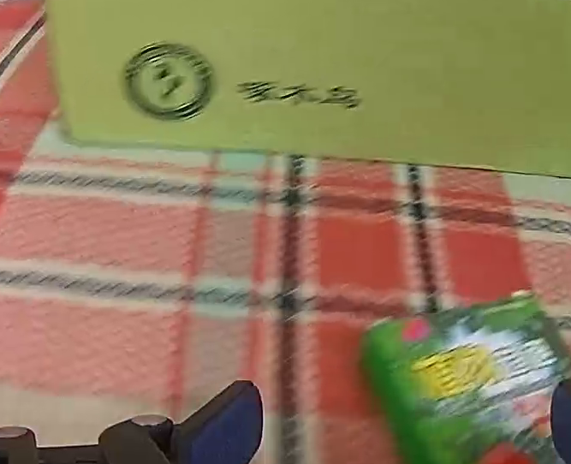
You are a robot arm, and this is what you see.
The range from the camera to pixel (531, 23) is 211 millimeters.
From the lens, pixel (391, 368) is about 174 millimeters away.
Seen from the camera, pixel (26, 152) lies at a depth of 250 millimeters.
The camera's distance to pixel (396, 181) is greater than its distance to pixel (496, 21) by 46 millimeters.
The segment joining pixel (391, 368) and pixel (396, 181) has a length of 104 millimeters.
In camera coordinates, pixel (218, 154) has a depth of 259 millimeters.
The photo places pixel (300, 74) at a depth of 233 millimeters.
